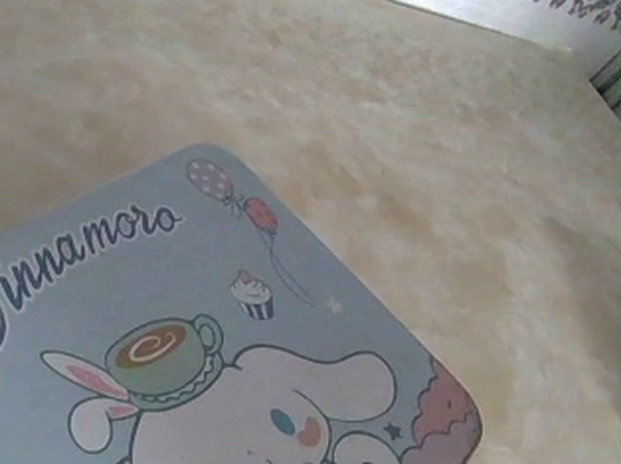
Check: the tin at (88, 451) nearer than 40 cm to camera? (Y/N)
Y

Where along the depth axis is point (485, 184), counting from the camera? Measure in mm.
About 516 mm from the camera.

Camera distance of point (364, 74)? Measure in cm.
It's 52.5 cm away.

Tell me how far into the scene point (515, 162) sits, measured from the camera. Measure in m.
Roughly 0.560 m from the viewpoint.

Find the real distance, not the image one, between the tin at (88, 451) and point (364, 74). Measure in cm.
They're about 39.9 cm apart.

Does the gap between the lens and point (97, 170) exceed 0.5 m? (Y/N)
N

